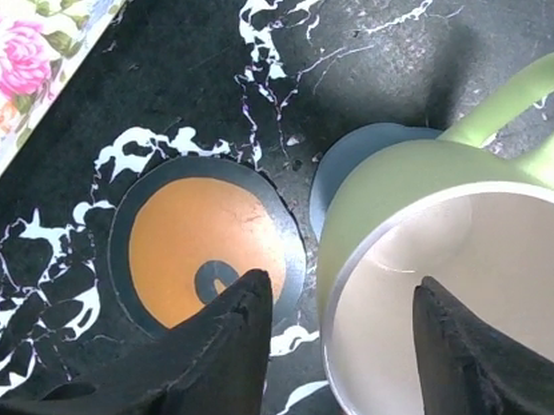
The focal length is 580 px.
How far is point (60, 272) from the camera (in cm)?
24.3
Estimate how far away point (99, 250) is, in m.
0.241
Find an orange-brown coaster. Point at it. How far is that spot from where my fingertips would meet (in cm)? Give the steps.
Where the fingertips would meet: at (339, 288), depth ≈ 14.9 cm
Orange-brown coaster: at (203, 226), depth ≈ 24.1 cm
Ahead = object depth - fingertip depth = 24.1 - 14.9 = 9.2 cm
Right of the fingertips ≈ -5.8 cm
Down from the fingertips ≈ -1.5 cm
Distance = √(ahead² + right² + down²) = √(9.2² + (-5.8)² + (-1.5)²) = 11.0 cm
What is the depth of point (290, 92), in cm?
22.7
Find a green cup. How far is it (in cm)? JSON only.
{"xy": [455, 214], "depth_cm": 22.7}
